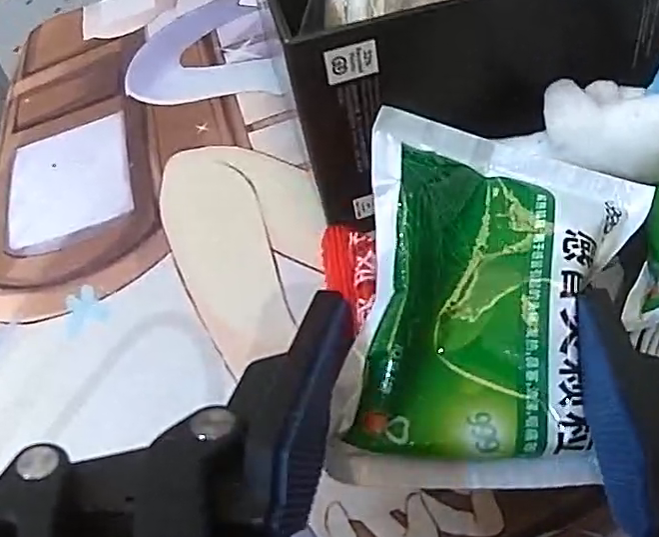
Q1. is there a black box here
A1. Yes

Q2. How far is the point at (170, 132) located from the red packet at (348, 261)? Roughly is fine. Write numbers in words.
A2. Four inches

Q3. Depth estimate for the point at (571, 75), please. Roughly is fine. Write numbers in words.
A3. Six inches

